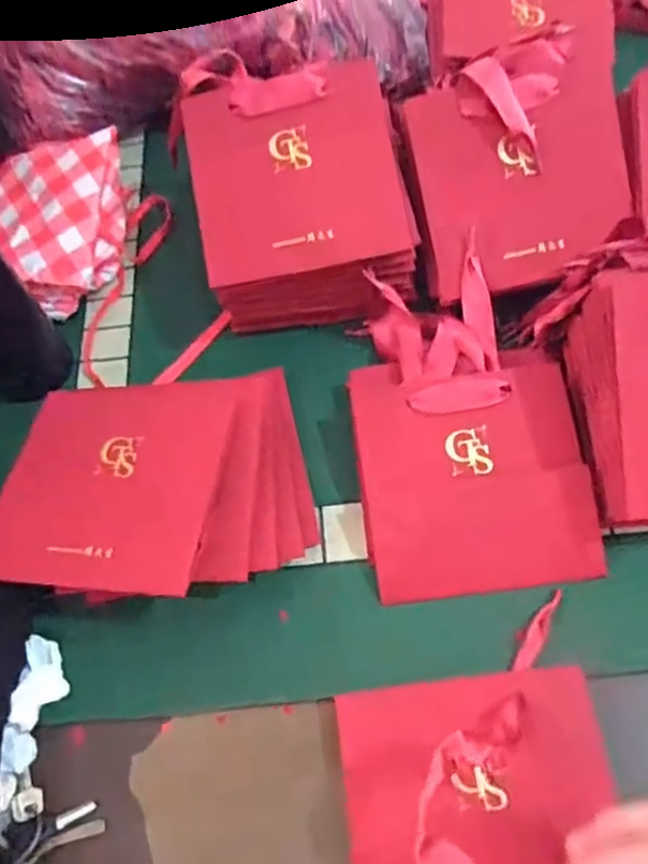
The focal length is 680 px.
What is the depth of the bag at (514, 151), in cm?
47.4
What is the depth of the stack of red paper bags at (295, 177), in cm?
50.1
